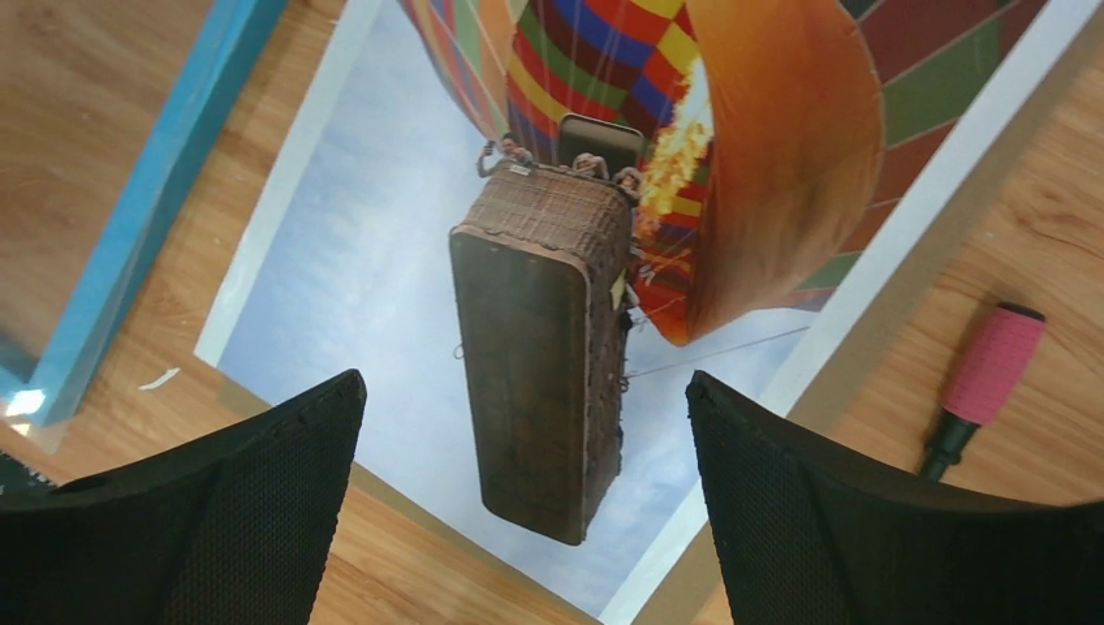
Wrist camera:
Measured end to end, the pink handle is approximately two inches.
